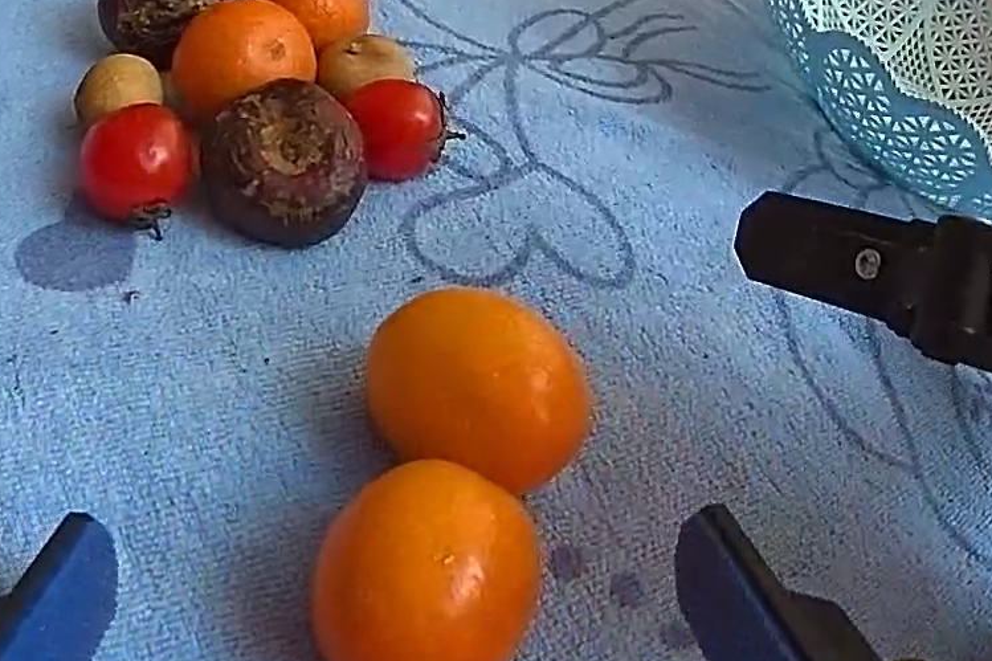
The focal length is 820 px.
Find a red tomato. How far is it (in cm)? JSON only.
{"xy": [400, 118], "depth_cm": 20.8}
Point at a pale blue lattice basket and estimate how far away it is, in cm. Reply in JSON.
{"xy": [901, 41], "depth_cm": 34.4}
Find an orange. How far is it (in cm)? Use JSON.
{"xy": [421, 603], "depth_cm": 11.1}
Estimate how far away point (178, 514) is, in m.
0.145
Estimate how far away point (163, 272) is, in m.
0.185
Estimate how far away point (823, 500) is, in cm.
16.7
